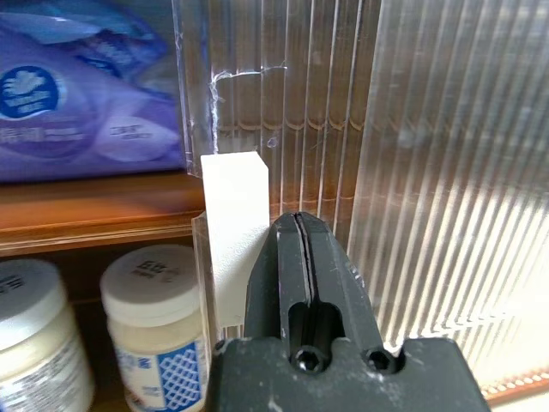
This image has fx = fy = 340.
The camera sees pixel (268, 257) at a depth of 3 inches.
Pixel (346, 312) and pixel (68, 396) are 9 inches apart.
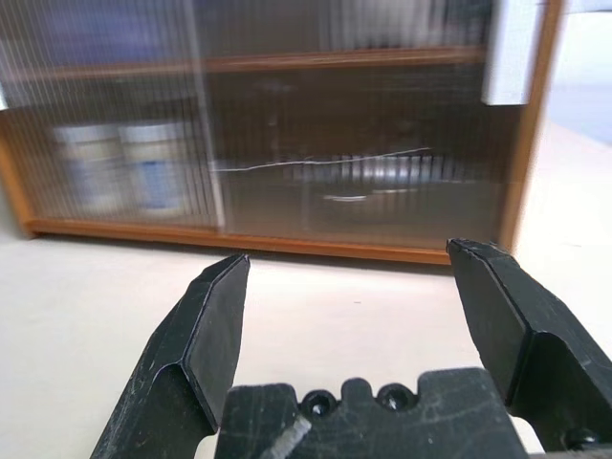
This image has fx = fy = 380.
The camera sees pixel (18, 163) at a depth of 12 inches.
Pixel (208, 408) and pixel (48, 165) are 12 inches apart.
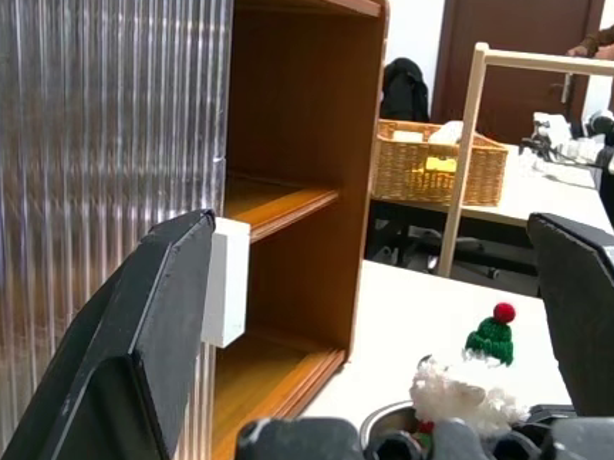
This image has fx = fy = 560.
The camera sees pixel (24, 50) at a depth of 7 inches.
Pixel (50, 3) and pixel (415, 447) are 8 inches apart.
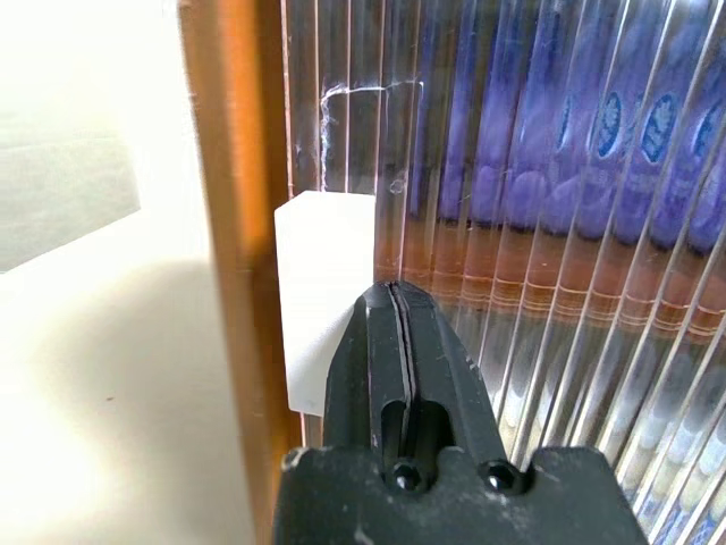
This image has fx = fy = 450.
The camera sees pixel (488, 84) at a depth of 4 inches.
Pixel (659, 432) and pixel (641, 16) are 4 inches apart.
